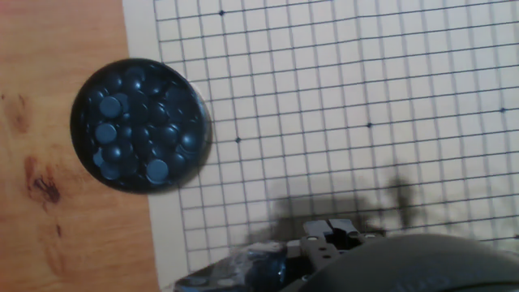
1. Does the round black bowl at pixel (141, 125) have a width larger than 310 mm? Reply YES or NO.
NO
